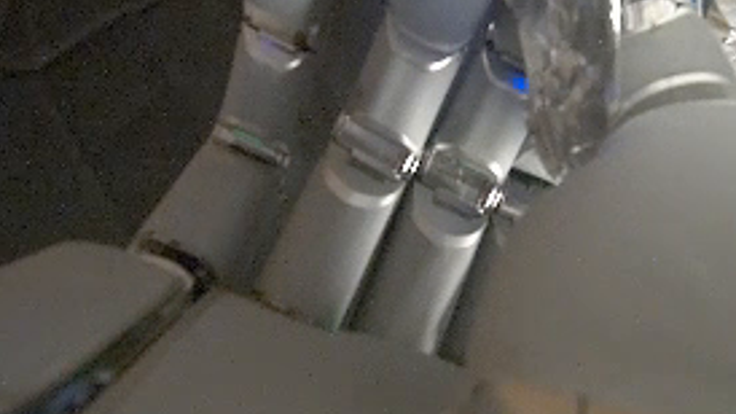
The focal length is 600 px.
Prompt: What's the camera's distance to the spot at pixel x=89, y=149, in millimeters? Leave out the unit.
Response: 518

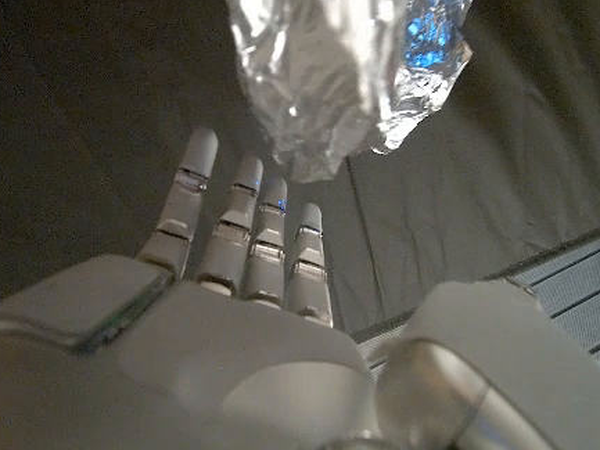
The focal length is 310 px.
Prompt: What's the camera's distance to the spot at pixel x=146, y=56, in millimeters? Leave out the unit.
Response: 426

